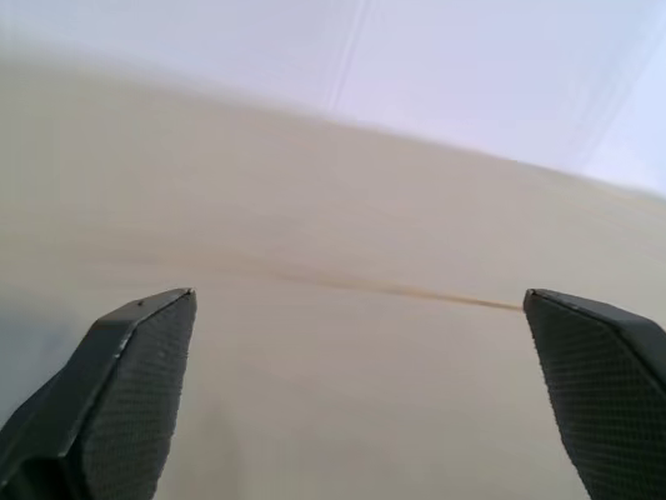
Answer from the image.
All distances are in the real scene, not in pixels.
What is the distance between the point at column 149, row 306 and the point at column 575, row 384, measured point to point?
=> distance from the point at column 149, row 306 to the point at column 575, row 384 is roughly 75 millimetres
Given the point at column 351, row 4 and the point at column 615, row 383, return the one farther from the camera.
=> Of the two, the point at column 351, row 4 and the point at column 615, row 383, the farther is the point at column 351, row 4.
Please report the distance between the lens and the point at column 571, row 434.
=> The distance between the lens and the point at column 571, row 434 is 87 millimetres.
In three-dimensional space, how far apart are the point at column 10, row 420 and the point at column 615, row 383?
=> A string stretched from the point at column 10, row 420 to the point at column 615, row 383 would measure 85 millimetres.
What distance separates the point at column 545, row 361 from the camera?
=> The point at column 545, row 361 sits 99 millimetres from the camera.
